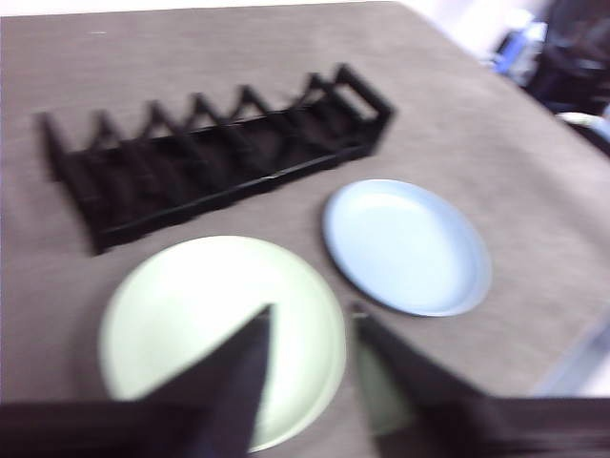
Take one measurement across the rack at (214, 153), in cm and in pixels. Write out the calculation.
Actual size: about 40.0 cm
Edges: (61, 185), (384, 133)
Size in the image = sqrt((384 - 61)^2 + (185 - 133)^2) = 327 px
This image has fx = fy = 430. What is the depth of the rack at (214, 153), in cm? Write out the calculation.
Depth = focal length * actual size / size in the image = 430 * 40.0 / 327 = 52.6 cm
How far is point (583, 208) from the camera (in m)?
0.698
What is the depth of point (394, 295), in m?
0.475
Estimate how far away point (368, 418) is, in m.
0.106
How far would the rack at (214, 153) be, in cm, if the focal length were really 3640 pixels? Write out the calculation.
Depth = focal length * actual size / size in the image = 3640 * 40.0 / 327 = 445.3 cm
